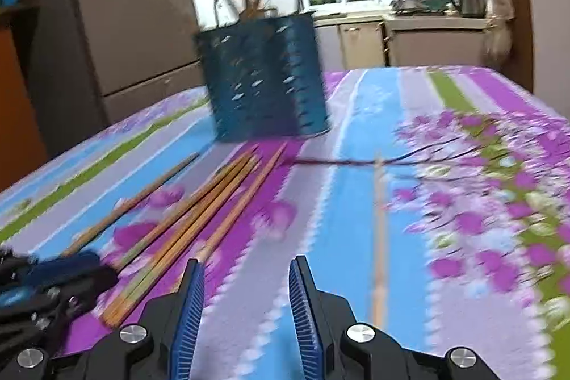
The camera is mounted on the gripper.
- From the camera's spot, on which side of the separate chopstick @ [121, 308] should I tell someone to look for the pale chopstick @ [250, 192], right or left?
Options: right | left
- right
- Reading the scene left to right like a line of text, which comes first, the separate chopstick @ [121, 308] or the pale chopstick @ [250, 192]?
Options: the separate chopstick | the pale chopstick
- the separate chopstick
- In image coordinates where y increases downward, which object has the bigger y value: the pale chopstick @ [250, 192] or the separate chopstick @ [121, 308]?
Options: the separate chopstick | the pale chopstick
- the separate chopstick
